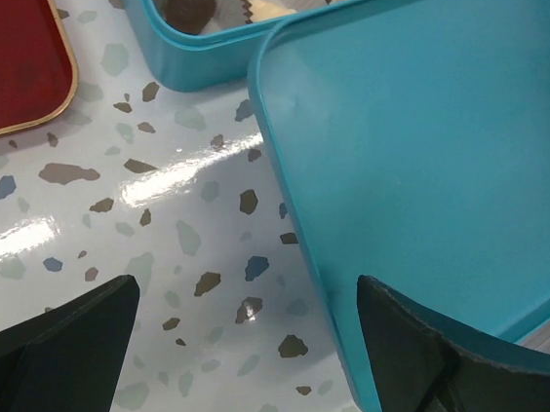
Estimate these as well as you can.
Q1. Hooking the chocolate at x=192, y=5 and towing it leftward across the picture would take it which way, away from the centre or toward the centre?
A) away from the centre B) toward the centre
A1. A) away from the centre

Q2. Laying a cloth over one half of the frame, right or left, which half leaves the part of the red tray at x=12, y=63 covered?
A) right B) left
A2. B) left

